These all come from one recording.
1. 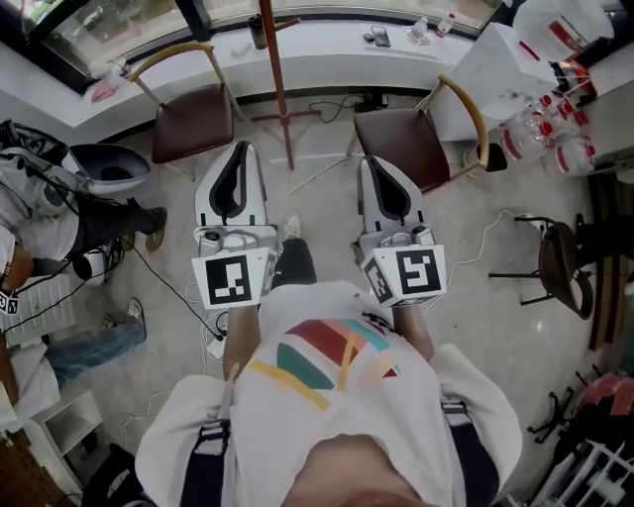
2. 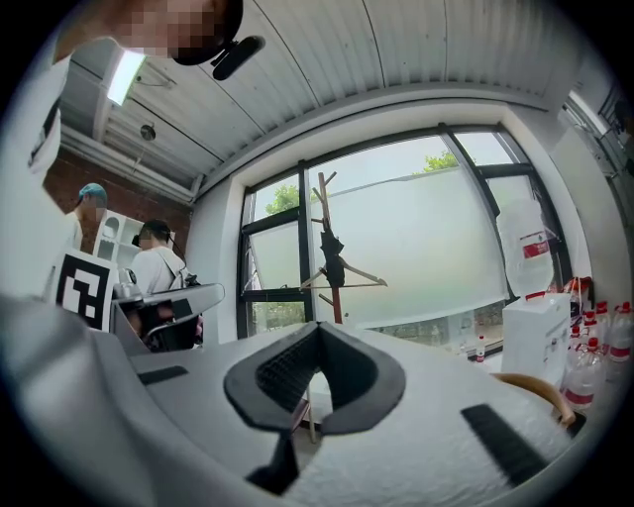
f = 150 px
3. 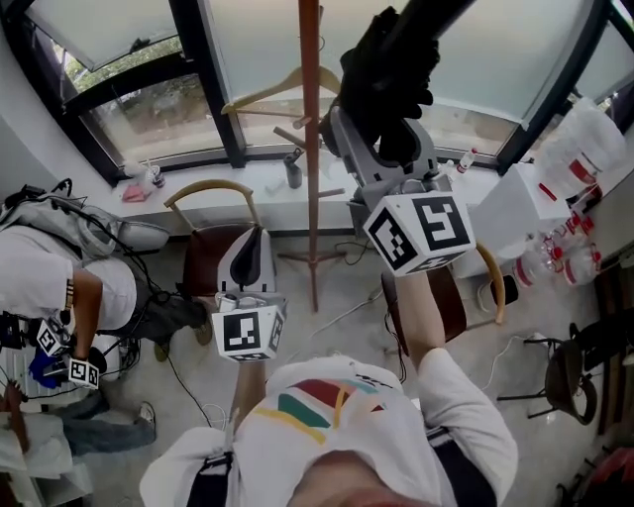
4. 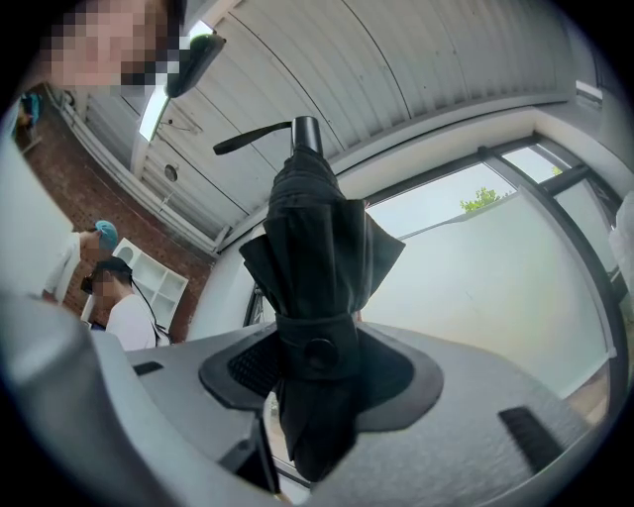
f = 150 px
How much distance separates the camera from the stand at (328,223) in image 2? 70cm.
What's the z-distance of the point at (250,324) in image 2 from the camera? 158cm.
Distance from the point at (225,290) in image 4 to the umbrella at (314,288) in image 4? 166cm.
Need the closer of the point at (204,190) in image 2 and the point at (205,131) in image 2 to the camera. The point at (205,131) in image 2.
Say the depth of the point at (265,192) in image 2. 187cm.
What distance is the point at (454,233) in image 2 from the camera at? 95cm.
